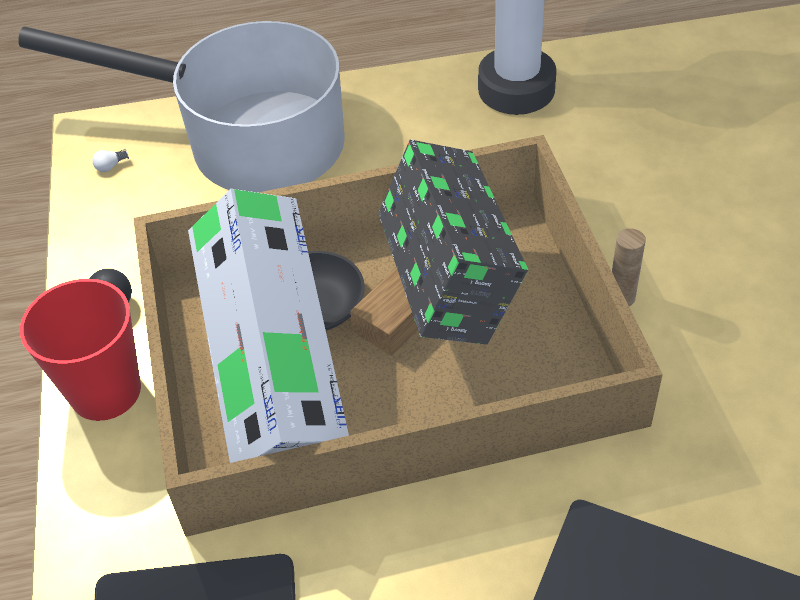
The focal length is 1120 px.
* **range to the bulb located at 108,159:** 118 cm.
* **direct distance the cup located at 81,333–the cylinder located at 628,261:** 49 cm.
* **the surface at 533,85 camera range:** 120 cm.
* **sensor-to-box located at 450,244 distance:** 90 cm.
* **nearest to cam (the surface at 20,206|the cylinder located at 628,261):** The cylinder located at 628,261.
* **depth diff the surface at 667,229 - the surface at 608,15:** -148 cm.
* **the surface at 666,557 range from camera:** 86 cm.
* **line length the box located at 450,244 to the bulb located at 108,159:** 46 cm.
